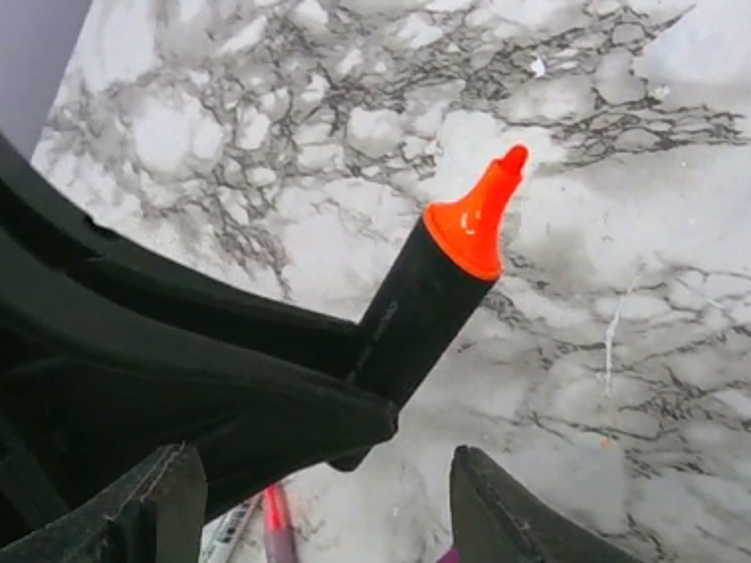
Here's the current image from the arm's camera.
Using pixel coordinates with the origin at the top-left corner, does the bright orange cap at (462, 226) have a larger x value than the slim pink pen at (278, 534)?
yes
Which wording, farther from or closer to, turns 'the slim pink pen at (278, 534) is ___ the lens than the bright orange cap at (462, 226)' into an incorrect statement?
closer to
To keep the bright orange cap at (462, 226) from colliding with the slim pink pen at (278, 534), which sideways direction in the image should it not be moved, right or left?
left
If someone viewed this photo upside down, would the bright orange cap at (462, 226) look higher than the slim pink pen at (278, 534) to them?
no
